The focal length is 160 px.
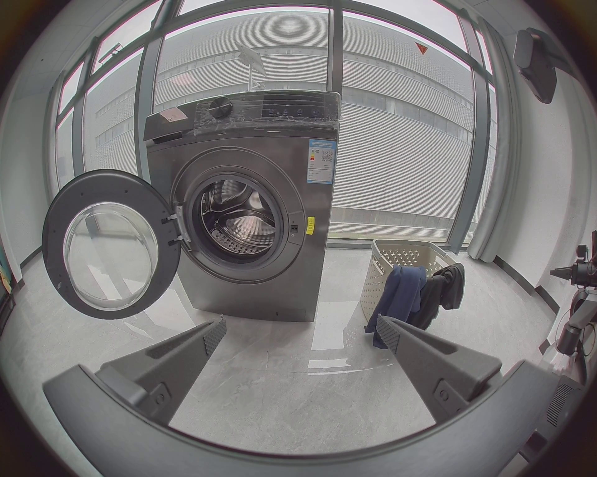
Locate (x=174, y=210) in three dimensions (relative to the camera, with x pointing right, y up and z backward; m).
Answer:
(-0.413, 0.093, -0.457)

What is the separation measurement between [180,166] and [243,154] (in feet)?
0.669

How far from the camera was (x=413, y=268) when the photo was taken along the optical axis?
1.541ft

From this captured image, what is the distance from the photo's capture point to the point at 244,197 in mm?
704

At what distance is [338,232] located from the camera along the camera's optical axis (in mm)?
1363

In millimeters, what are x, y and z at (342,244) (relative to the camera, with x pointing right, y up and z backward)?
(368, -53, -1317)

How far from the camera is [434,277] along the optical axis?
19.37 inches

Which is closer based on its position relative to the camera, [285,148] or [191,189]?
[285,148]

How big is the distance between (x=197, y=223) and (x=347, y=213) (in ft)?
3.588

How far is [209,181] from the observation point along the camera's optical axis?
1.353 feet

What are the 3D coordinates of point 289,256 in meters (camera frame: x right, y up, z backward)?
(-0.026, -0.058, -0.518)

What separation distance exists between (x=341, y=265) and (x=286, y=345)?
0.675m

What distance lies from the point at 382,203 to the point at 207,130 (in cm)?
130.2

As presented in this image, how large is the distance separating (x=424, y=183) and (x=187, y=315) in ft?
6.325

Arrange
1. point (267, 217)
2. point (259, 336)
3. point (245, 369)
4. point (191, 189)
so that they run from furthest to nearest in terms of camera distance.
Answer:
point (267, 217) > point (259, 336) > point (245, 369) > point (191, 189)

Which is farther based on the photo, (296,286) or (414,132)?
(414,132)

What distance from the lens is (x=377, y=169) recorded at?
1.117m

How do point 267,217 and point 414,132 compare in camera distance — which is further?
point 414,132

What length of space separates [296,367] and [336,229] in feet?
3.496

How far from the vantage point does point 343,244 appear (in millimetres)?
1317

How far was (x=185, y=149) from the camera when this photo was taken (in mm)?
364

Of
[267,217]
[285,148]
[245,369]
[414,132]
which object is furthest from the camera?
[414,132]

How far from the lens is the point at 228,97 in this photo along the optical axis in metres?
0.304
